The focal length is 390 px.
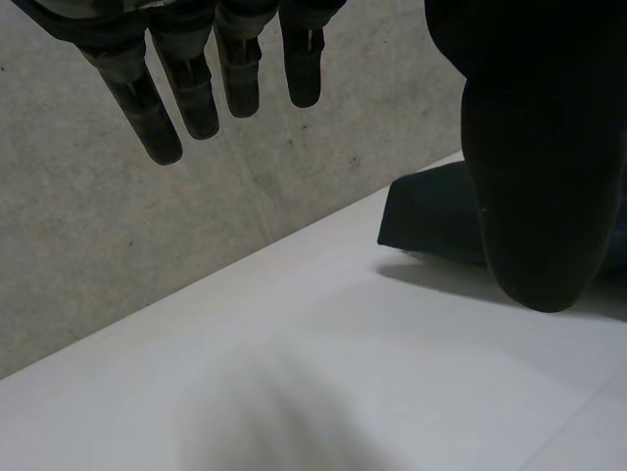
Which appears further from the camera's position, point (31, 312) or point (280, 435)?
point (31, 312)

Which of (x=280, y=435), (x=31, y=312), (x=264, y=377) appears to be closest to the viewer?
(x=280, y=435)

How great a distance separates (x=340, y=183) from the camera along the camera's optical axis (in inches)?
28.99

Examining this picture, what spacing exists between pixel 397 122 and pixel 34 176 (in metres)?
0.625

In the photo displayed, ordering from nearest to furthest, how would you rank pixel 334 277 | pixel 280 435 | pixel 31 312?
1. pixel 280 435
2. pixel 334 277
3. pixel 31 312

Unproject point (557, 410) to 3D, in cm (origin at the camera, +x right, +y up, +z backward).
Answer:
(12.7, -9.0, -19.9)

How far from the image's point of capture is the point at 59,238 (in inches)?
21.55

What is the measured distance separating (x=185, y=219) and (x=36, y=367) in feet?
0.940

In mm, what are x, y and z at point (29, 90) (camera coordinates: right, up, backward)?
(-381, 198, -511)

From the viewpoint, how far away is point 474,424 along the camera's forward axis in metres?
0.207

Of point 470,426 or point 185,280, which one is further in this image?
point 185,280

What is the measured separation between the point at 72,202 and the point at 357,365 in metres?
0.485

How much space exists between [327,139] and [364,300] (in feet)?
1.386

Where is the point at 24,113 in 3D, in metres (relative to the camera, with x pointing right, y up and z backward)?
(-0.388, 0.168, -0.511)

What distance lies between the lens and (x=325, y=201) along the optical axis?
72.7 cm

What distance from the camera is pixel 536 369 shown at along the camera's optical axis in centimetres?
22.8

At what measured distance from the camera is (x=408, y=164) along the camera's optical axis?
0.800m

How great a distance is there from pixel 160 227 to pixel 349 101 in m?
0.408

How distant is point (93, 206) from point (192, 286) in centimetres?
18.8

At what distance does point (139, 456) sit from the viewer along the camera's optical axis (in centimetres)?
27.4

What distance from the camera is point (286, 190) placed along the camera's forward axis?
691 mm

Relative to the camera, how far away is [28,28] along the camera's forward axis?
1.647 ft

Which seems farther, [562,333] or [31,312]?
[31,312]
